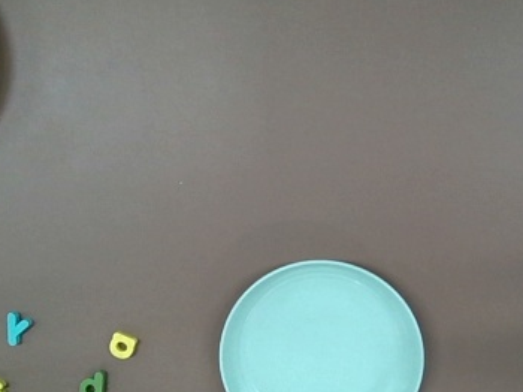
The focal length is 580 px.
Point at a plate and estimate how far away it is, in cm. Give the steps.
Location: (320, 347)
Edges: (220, 357), (423, 357)
Apparent span = 423 - 220 = 203 px
Real span ~ 19.9 cm
Depth = focal length * real span / apparent span = 580 * 19.9 / 203 = 56.9 cm
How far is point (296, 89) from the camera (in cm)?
54.5
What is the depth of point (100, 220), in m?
0.576
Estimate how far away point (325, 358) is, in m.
0.583
